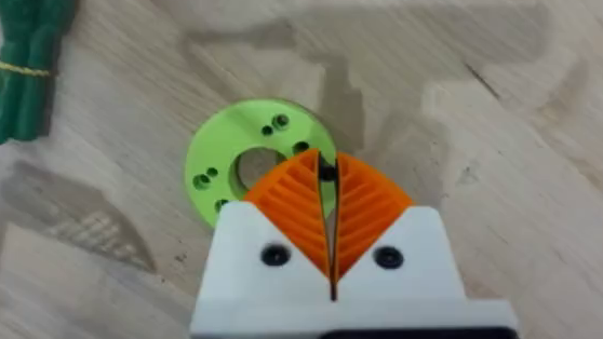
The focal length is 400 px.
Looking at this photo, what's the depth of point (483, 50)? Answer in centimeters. Around 22 cm.
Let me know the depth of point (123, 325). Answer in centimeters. Looks like 28 cm.
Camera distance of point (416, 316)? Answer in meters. 0.11 m or so.
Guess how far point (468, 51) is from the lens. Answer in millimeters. Somewhere near 221 mm.
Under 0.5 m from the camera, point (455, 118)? Yes.
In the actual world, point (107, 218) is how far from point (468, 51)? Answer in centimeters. approx 24 cm
